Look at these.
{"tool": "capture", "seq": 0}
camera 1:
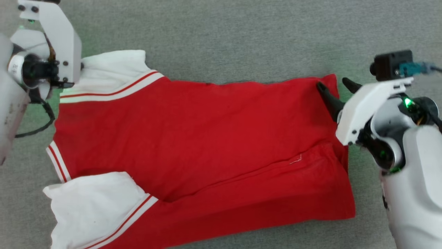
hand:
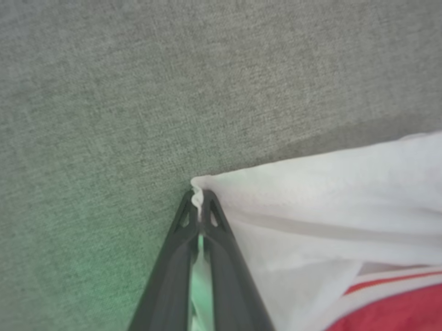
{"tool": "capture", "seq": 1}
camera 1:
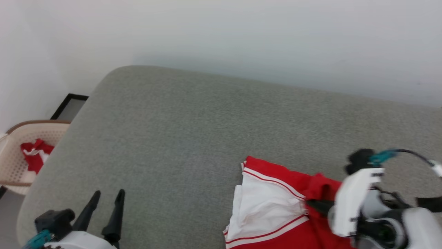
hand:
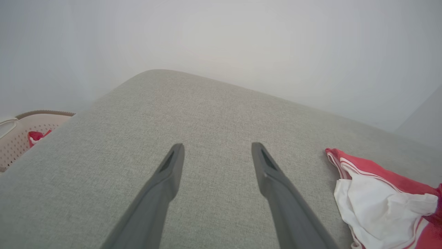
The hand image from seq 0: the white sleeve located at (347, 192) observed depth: 4 inches
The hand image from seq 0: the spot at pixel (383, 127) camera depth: 4 inches
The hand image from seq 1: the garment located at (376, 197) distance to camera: 9 inches
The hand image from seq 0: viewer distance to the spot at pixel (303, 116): 4 inches
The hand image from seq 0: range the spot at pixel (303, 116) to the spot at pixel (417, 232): 3 inches
